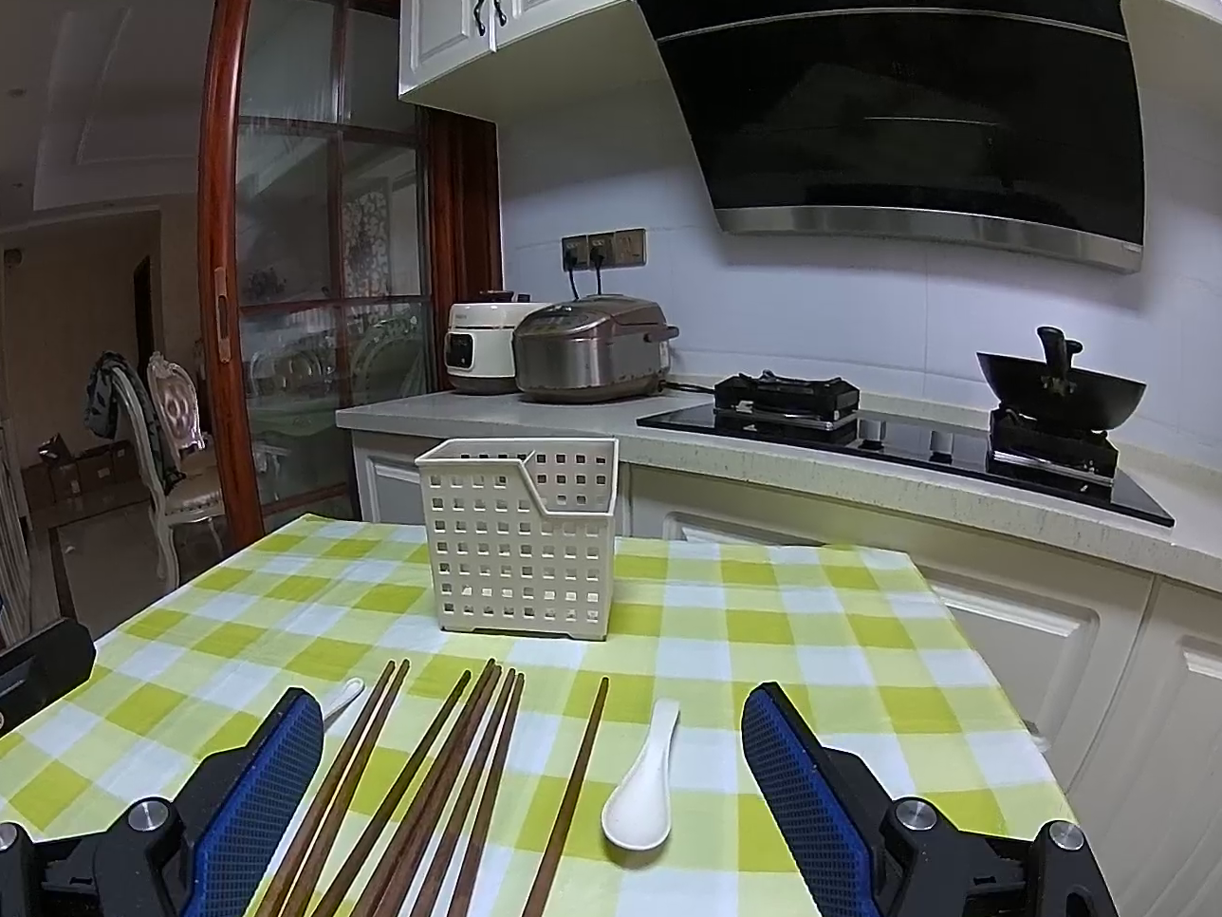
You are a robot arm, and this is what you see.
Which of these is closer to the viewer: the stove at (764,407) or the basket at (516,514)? That would be the basket.
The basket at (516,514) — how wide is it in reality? 14.5 cm, roughly.
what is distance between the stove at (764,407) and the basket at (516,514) roughly 62.6 cm
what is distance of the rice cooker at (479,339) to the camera It's roughly 130.9 cm from the lens.
